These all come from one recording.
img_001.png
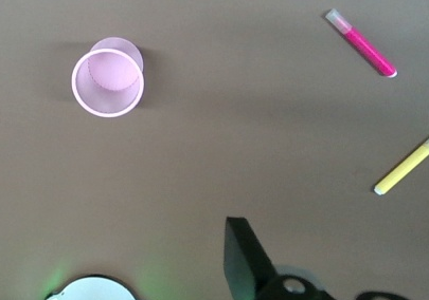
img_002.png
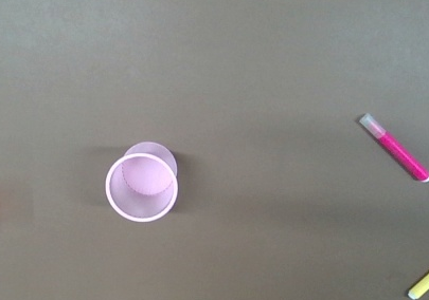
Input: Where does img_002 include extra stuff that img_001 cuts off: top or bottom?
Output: top
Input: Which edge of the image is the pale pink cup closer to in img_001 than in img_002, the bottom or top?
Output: top
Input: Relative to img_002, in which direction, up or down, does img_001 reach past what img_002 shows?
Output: down
